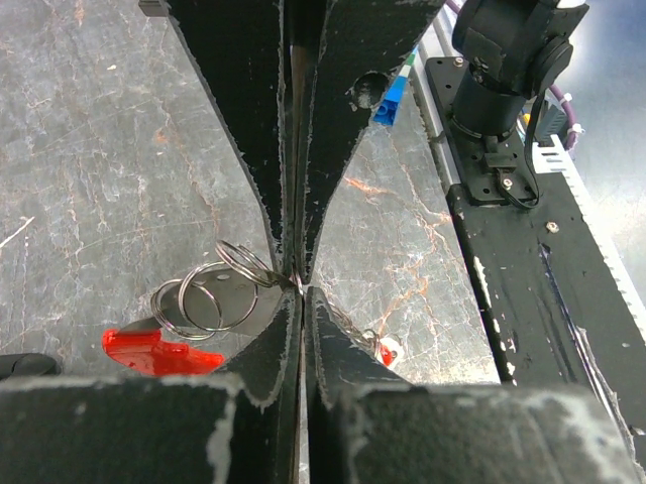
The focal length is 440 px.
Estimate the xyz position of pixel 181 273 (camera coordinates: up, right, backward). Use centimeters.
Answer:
(-2.6, -11.6, -35.2)

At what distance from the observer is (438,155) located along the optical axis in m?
0.437

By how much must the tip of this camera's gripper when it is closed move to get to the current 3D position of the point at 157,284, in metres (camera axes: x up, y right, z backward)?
(-0.015, -0.126, -0.196)

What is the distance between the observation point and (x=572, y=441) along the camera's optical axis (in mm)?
31

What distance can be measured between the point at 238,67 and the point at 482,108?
14.56 inches

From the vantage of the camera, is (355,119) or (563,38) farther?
(563,38)

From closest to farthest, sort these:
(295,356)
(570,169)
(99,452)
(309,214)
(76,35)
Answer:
(99,452), (295,356), (309,214), (570,169), (76,35)

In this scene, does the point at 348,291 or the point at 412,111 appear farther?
the point at 412,111

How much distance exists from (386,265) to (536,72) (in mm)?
190

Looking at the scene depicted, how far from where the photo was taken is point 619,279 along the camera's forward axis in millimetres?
371

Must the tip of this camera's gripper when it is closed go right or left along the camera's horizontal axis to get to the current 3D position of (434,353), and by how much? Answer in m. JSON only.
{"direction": "right", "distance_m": 0.091}

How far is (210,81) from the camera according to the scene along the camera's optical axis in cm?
8.4

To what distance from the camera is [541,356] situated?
1.098 feet

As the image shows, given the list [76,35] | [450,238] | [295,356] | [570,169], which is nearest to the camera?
[295,356]

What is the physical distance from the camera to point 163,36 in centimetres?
50.4

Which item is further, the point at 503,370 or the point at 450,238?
the point at 450,238

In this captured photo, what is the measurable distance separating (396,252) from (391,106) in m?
0.156

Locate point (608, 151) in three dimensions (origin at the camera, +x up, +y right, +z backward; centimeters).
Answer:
(9.1, 28.8, -44.7)

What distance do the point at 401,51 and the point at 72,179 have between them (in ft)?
1.296

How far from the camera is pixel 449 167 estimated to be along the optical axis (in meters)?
0.427

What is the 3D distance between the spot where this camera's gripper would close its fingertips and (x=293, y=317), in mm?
33

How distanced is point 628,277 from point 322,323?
1.205ft

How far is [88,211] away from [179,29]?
1.156 feet

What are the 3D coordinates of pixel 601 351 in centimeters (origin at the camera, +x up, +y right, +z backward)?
(-8.4, 21.2, -33.7)

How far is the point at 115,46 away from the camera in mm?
490

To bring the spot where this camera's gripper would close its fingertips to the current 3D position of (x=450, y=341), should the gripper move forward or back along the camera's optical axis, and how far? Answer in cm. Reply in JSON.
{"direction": "forward", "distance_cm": 18.8}

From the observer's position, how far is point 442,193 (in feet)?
1.344
